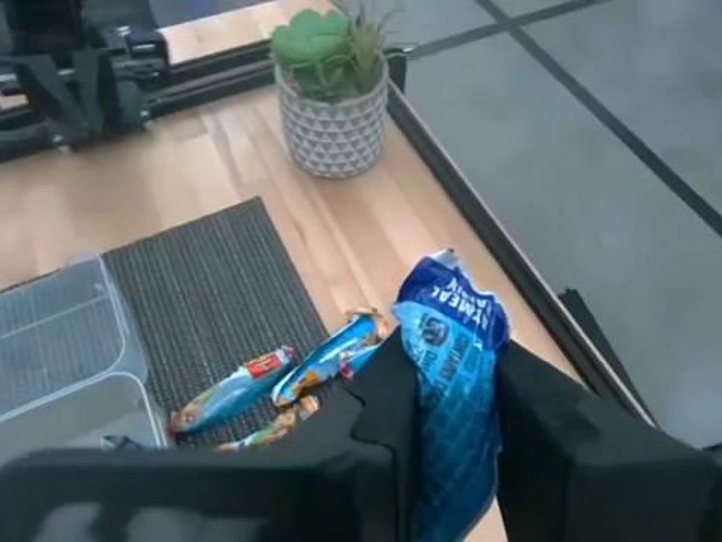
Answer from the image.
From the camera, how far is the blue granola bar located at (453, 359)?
Around 84mm.
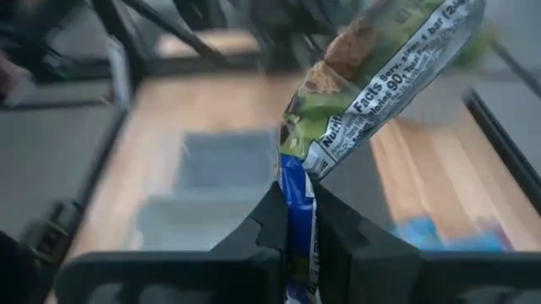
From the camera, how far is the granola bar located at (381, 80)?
Around 85mm.
